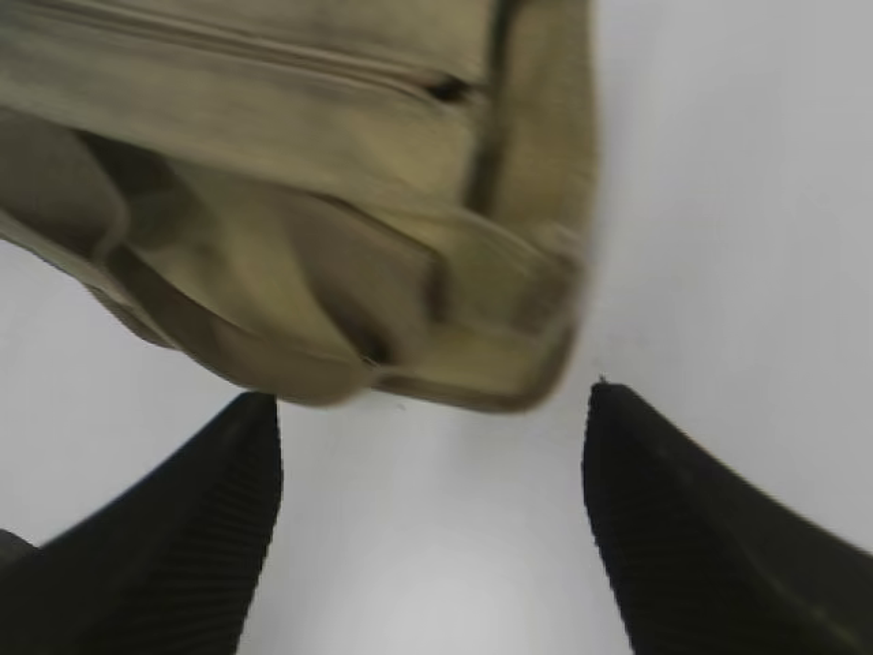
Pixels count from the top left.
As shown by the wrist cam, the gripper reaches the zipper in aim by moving up.
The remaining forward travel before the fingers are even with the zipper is 120 mm.
